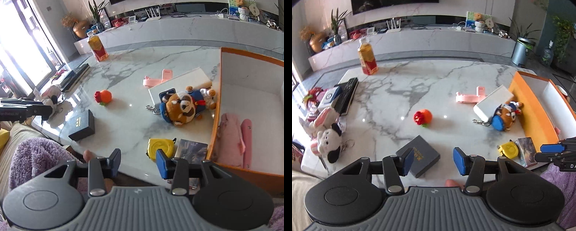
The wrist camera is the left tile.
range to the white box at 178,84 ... 0.337 metres
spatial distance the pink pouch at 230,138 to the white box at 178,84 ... 0.203 metres
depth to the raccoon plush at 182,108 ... 0.284 metres
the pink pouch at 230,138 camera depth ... 0.172 metres
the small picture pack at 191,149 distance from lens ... 0.249 metres
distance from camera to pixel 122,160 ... 0.301 metres
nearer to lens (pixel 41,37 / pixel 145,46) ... Pixel 145,46
